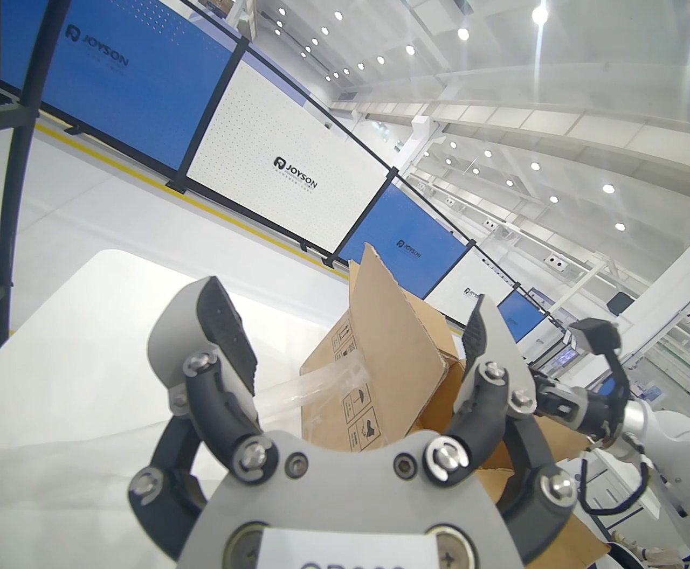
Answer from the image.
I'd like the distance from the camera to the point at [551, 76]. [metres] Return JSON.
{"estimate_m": 6.06}
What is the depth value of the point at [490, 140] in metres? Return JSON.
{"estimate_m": 8.36}
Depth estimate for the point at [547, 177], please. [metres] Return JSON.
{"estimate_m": 7.89}
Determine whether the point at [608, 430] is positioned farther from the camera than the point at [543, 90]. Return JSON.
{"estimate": false}
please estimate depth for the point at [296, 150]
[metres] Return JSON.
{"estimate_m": 2.06}
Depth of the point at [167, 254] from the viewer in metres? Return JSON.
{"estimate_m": 1.39}
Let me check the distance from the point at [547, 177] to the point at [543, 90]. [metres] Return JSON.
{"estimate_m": 2.55}
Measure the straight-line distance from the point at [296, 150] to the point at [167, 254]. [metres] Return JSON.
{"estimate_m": 1.28}
